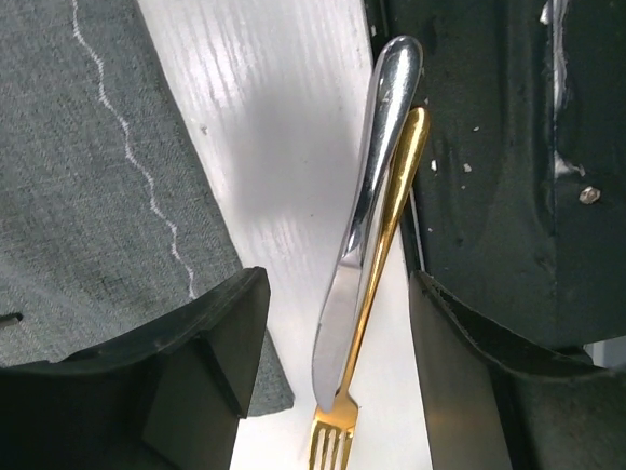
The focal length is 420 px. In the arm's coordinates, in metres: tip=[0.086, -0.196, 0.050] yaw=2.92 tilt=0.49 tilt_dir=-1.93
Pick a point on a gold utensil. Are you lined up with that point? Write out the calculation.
Gold utensil: pixel (335, 426)
Where the gripper would land: (334, 228)
Gap right in the image ≈ -0.001 m
Gap up in the image ≈ -0.118 m
Image right, in the arm's axes = (cos(yaw), sin(yaw)) = (cos(2.92), sin(2.92)) = (-0.976, 0.220)
Image up, in the arm's axes = (-sin(yaw), cos(yaw)) = (-0.220, -0.976)
Move = gap right · image right + gap up · image up = -0.001 · (-0.976, 0.220) + (-0.118) · (-0.220, -0.976) = (0.027, 0.115) m
Target = tip + move = (0.086, -0.196) + (0.027, 0.115) = (0.113, -0.081) m
Distance to move = √(0.027² + 0.115²) = 0.118 m
Lined up (within 0.02 m)? 0.118 ≥ 0.02, so no
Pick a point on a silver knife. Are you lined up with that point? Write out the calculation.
Silver knife: pixel (394, 79)
Where the gripper would land: (334, 228)
Gap right in the image ≈ 0.024 m
Gap up in the image ≈ 0.063 m
Image right, in the arm's axes = (cos(yaw), sin(yaw)) = (cos(2.92), sin(2.92)) = (-0.976, 0.220)
Image up, in the arm's axes = (-sin(yaw), cos(yaw)) = (-0.220, -0.976)
Move = gap right · image right + gap up · image up = 0.024 · (-0.976, 0.220) + 0.063 · (-0.220, -0.976) = (-0.037, -0.056) m
Target = tip + move = (0.086, -0.196) + (-0.037, -0.056) = (0.049, -0.252) m
Distance to move = √((-0.037)² + (-0.056)²) = 0.067 m
Lined up (within 0.02 m)? 0.067 ≥ 0.02, so no
